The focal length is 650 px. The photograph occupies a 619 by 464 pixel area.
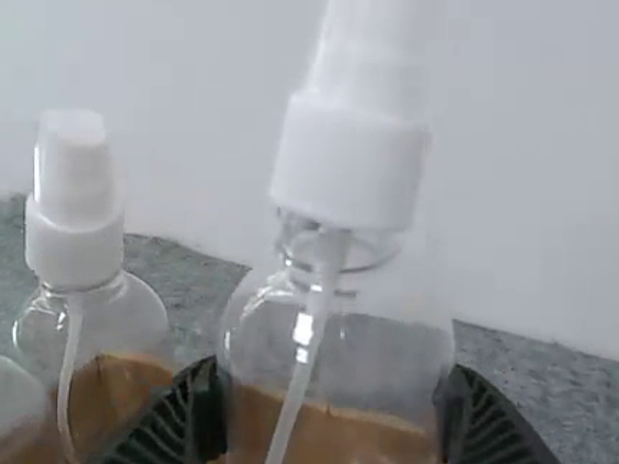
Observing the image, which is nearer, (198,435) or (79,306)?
(198,435)

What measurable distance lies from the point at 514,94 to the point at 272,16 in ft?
0.437

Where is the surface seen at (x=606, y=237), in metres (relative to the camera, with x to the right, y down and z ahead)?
(0.146, 0.003, 0.310)

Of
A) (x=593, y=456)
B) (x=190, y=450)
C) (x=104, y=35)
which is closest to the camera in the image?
(x=190, y=450)

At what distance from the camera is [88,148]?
15.9cm

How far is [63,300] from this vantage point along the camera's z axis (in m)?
0.173

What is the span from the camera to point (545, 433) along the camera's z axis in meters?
0.285

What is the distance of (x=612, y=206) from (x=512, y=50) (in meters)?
0.088

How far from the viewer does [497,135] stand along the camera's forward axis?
0.315 m

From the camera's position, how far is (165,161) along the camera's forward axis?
1.372 ft

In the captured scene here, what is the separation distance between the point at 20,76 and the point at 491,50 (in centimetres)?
31.4

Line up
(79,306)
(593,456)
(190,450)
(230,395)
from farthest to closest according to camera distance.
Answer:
1. (593,456)
2. (79,306)
3. (230,395)
4. (190,450)

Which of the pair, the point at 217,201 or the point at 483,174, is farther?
the point at 217,201

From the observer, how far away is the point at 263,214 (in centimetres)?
40.0

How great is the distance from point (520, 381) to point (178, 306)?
19.4cm

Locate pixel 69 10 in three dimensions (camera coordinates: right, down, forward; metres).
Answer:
(-0.145, -0.134, 0.406)

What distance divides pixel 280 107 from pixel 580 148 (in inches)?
6.32

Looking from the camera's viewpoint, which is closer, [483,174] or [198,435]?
[198,435]

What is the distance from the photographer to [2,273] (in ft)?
1.363

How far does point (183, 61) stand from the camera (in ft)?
1.255

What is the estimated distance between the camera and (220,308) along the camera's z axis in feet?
1.241

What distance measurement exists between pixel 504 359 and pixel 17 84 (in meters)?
0.362

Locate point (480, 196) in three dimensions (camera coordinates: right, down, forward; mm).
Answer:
(89, -19, 331)
